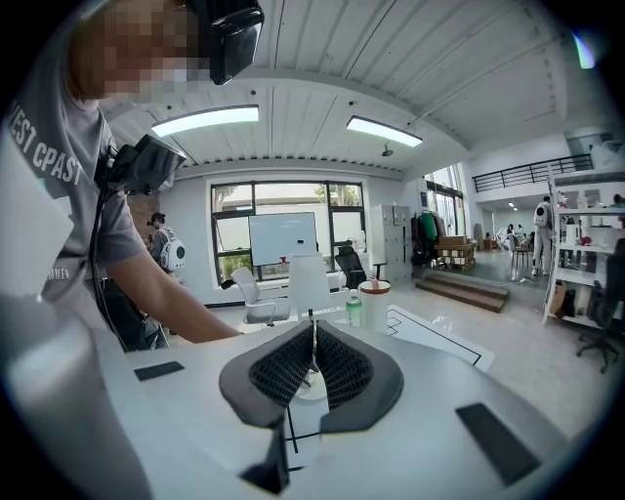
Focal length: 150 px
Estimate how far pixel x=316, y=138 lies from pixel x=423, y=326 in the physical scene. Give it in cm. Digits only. 279.8
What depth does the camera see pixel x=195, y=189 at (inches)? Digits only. 97.9
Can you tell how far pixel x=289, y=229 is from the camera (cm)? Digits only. 264.6
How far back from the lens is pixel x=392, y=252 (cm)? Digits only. 301.1
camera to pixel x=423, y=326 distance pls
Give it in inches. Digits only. 21.3
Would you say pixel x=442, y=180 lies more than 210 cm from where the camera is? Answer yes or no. Yes
